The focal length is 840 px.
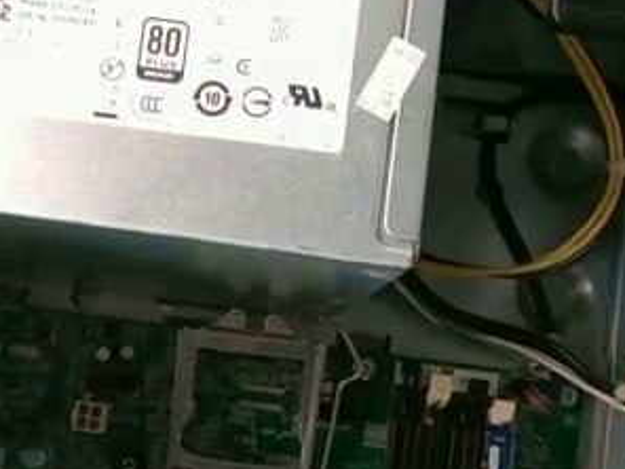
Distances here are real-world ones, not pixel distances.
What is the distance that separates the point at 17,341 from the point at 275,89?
0.556 ft

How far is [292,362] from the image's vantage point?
29.0 cm

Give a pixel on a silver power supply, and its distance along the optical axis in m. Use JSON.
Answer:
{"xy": [60, 24], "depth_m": 0.157}

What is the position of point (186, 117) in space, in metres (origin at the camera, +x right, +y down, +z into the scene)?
(-0.023, -0.021, 0.156)

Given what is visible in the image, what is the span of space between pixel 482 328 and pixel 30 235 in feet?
0.567

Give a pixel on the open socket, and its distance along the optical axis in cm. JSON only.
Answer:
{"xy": [243, 402], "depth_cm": 28.6}

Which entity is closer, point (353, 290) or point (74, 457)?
point (353, 290)

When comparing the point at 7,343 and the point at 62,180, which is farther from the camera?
the point at 7,343

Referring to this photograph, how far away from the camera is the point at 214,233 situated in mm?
153

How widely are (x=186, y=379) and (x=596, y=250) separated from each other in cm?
15.8

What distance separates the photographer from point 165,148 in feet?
0.507

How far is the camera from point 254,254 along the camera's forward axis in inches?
6.33

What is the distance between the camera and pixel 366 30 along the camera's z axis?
0.162m

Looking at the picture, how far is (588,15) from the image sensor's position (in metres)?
0.169

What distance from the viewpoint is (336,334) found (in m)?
0.297

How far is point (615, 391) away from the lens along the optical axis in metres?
0.284

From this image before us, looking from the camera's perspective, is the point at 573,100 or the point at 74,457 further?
the point at 573,100

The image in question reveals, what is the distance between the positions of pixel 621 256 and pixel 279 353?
134 millimetres

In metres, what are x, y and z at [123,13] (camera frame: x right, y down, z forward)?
(-0.035, -0.041, 0.158)
